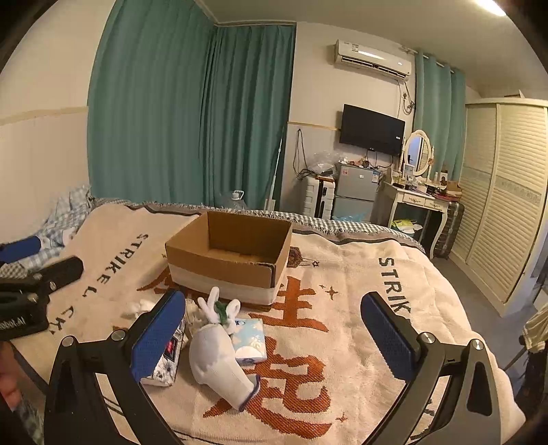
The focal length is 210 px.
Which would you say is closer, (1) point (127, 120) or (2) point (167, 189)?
(1) point (127, 120)

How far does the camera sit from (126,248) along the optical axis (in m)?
0.509

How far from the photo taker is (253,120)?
6.719 ft

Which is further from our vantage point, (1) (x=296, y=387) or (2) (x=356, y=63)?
(2) (x=356, y=63)

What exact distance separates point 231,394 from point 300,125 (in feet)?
7.438

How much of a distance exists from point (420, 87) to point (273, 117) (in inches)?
70.91

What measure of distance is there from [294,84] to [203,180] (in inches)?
58.67

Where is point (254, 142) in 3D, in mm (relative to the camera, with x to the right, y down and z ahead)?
(-211, -945, 2149)

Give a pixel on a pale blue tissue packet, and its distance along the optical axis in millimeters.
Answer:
[250,339], 283 millimeters

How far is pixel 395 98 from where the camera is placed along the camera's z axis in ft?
5.652

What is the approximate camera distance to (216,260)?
340mm

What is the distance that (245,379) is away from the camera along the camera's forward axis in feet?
0.669

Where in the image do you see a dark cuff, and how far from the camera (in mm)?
(219,359), 220 mm

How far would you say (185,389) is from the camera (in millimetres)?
210

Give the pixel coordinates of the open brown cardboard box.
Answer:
(229, 257)

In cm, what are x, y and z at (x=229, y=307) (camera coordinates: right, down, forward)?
(-6.7, 11.8, 30.1)

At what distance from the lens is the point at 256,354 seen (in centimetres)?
26.5

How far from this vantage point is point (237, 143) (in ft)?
7.118

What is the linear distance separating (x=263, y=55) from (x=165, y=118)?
135.3cm
